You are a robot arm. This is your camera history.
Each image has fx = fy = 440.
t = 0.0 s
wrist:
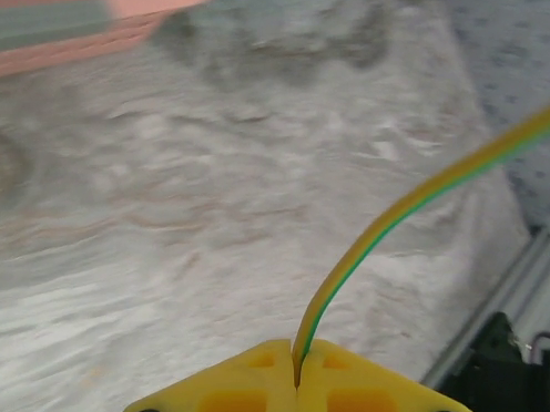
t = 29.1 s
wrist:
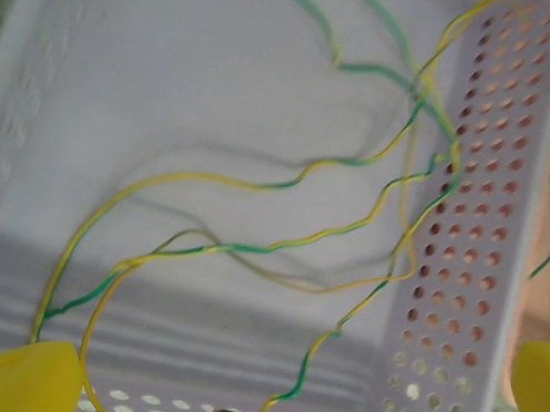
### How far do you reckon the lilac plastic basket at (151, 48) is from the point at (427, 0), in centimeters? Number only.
20.6

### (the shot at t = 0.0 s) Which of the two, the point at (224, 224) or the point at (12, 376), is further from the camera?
point at (224, 224)

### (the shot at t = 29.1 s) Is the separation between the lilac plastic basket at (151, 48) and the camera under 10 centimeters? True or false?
false

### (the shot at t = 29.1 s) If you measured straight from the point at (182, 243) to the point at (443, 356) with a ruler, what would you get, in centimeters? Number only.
16.3

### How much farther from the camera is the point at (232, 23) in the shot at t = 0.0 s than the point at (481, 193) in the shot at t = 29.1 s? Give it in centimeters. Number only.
6.6

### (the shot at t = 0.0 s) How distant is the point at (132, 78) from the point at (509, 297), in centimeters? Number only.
48.3

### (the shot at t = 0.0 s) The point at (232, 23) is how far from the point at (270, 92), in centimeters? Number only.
6.0

